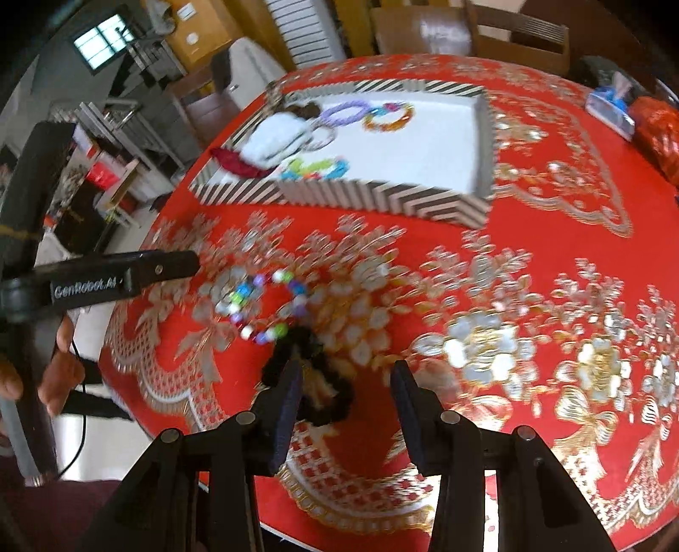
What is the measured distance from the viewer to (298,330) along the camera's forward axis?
0.600ft

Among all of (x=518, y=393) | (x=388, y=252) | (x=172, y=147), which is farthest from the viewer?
(x=172, y=147)

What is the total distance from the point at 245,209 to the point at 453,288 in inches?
8.92

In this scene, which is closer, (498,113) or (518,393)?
(518,393)

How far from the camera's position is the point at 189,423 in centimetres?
18.0

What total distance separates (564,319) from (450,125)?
240 millimetres

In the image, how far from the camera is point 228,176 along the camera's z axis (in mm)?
304

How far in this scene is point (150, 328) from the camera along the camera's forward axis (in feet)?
0.78

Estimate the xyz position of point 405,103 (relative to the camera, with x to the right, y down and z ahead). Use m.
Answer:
(0.085, -0.266, 0.271)

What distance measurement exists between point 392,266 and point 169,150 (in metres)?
2.39

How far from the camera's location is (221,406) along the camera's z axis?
0.18 meters

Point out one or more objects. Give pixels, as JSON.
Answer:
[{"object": "tissue pack", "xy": [611, 106]}, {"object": "black fuzzy scrunchie", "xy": [309, 377]}]

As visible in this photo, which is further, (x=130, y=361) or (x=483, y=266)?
(x=130, y=361)

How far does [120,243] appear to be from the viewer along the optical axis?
2.01 m

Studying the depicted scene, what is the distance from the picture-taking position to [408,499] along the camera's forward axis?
0.12 m

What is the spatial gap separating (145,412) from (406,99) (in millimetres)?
496

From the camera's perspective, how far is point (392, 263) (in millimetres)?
189

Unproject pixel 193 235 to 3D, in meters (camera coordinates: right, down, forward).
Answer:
(-0.182, -0.080, 0.276)
